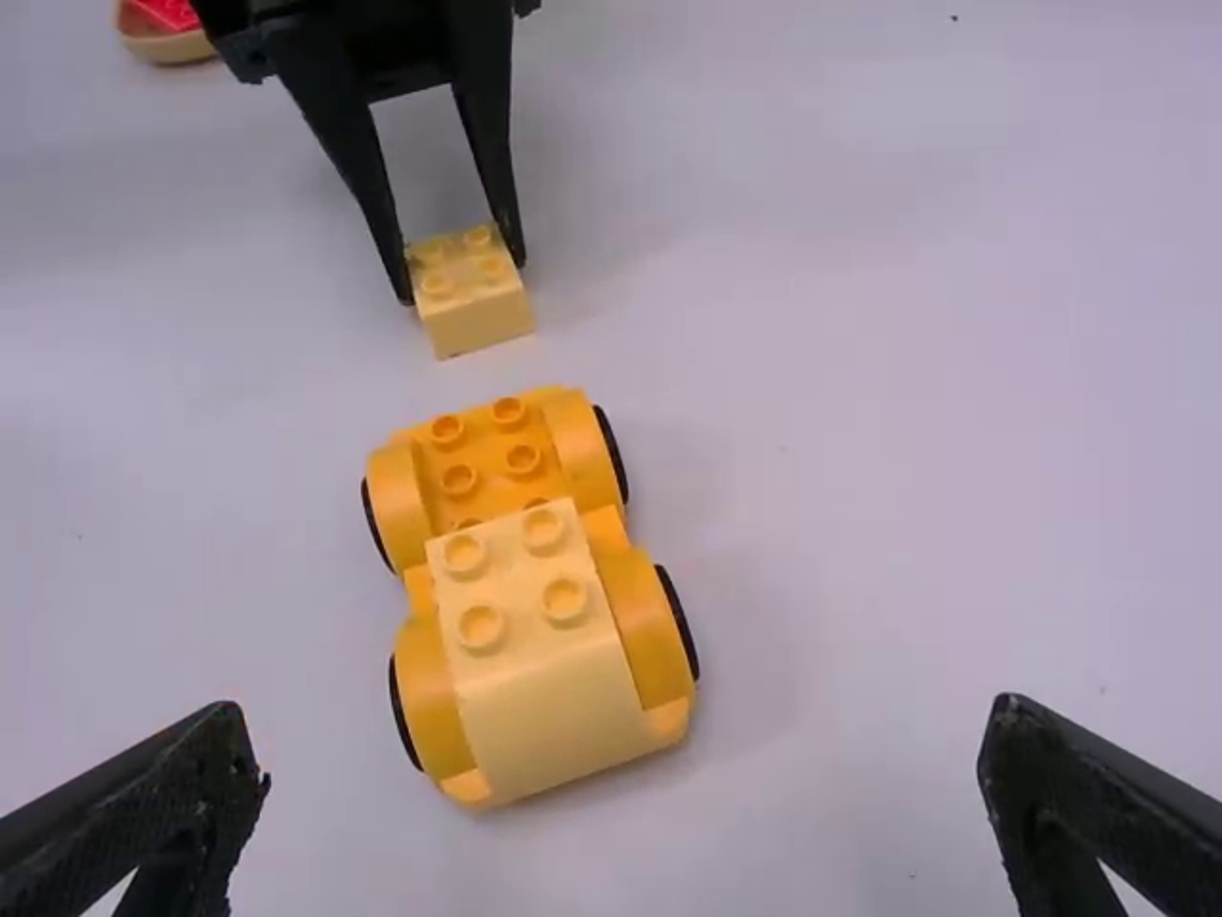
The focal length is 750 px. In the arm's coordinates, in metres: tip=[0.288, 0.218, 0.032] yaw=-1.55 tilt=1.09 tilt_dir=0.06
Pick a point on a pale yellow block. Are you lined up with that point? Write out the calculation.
Pale yellow block: pixel (545, 660)
Going straight down, the gripper lands at: (647, 843)
Offset right in the image: about -0.015 m
Offset up in the image: about 0.024 m
Image right, in the arm's axes = (cos(yaw), sin(yaw)) = (cos(-1.55), sin(-1.55)) = (0.021, -1.000)
Image up, in the arm's axes = (-sin(yaw), cos(yaw)) = (1.000, 0.021)
Move = offset right * image right + offset up * image up = -0.015 * (0.021, -1.000) + 0.024 * (1.000, 0.021) = (0.024, 0.016) m
Goal = tip + move = (0.288, 0.218) + (0.024, 0.016) = (0.312, 0.234) m
Distance to move = sqrt(0.024^2 + 0.016^2) = 0.029 m
Lined up (within 0.02 m)? 0.029 >= 0.02, so no
